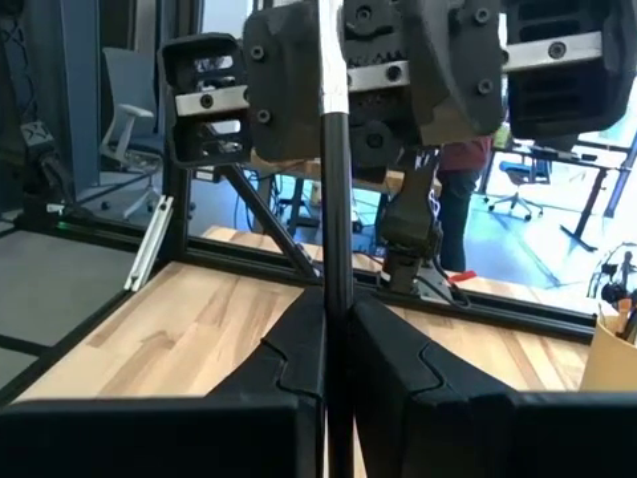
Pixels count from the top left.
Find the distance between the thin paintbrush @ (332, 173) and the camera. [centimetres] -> It's roughly 9.1 centimetres from the lens.
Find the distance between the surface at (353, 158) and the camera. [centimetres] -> It's roughly 19.1 centimetres from the lens.
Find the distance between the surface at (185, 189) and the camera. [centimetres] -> It's roughly 64.4 centimetres from the lens.
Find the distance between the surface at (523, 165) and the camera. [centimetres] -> It's roughly 443.6 centimetres from the lens.
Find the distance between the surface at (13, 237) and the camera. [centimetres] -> It's roughly 243.9 centimetres from the lens.
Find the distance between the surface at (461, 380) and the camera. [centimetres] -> It's roughly 6.3 centimetres from the lens.
